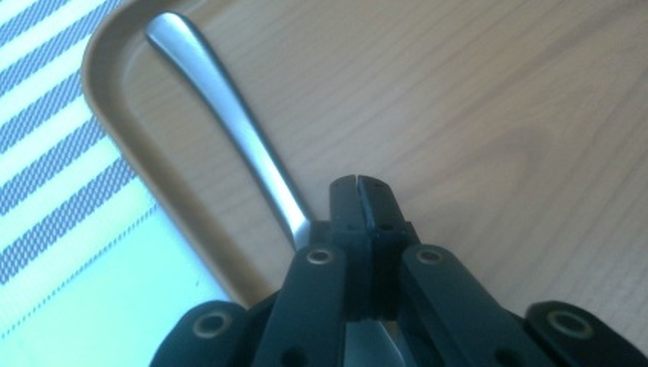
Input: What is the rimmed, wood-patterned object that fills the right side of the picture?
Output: Tray
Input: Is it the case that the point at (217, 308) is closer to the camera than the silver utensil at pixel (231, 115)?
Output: Yes
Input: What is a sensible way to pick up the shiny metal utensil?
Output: Grip it firmly by the handle
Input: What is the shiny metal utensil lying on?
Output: The utensil is lying on a tray with a wood-grain surface.
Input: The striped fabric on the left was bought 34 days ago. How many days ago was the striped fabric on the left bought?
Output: The striped fabric was bought 34 days ago.
